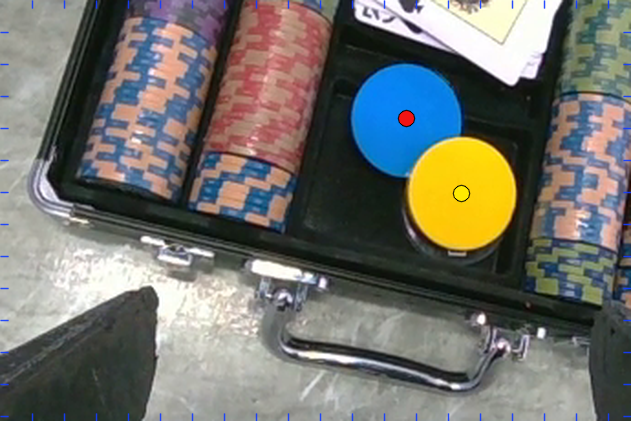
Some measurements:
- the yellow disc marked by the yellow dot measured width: 0.05 meters.
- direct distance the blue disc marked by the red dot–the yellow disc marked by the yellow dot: 0.04 meters.
